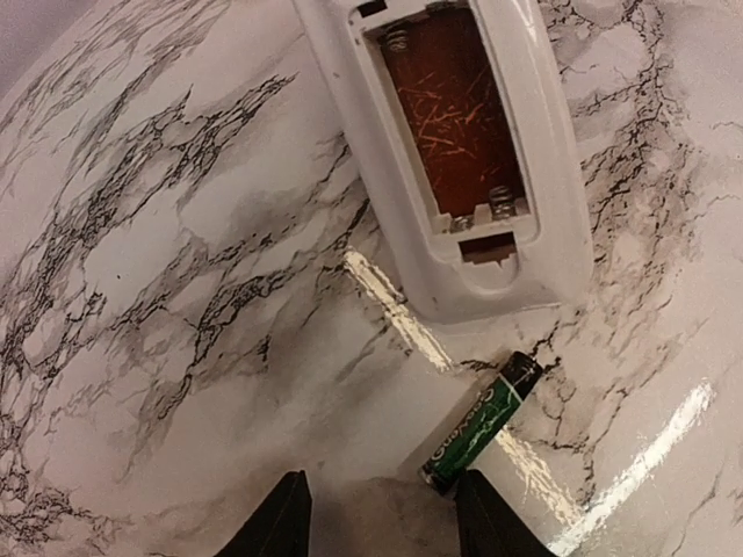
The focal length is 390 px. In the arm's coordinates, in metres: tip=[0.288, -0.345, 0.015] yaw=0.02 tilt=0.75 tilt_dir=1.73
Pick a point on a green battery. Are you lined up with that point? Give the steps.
Green battery: pixel (504, 395)
Going straight down, the gripper lands at: (386, 485)
Error right in the image ≈ 0.032 m
Error up in the image ≈ 0.024 m
Image right, in the arm's axes = (cos(yaw), sin(yaw)) = (cos(0.02), sin(0.02)) = (1.000, 0.020)
Image up, in the arm's axes = (-sin(yaw), cos(yaw)) = (-0.020, 1.000)
Move = error right · image right + error up · image up = 0.032 · (1.000, 0.020) + 0.024 · (-0.020, 1.000) = (0.032, 0.025) m
New position = tip + move = (0.288, -0.345) + (0.032, 0.025) = (0.320, -0.320) m
Distance to move = √(0.032² + 0.025²) = 0.041 m
Lined up (within 0.02 m)? 0.041 ≥ 0.02, so no
